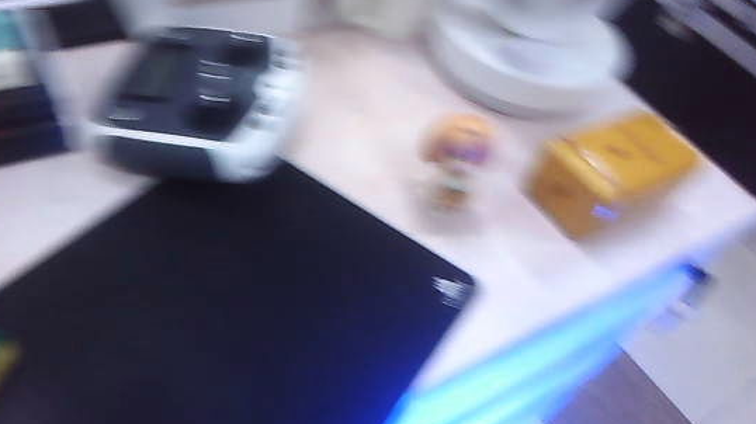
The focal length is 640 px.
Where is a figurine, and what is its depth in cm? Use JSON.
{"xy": [457, 142], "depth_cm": 49.0}
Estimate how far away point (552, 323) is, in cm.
51.4
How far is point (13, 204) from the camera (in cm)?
48.9
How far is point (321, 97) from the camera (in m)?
0.637
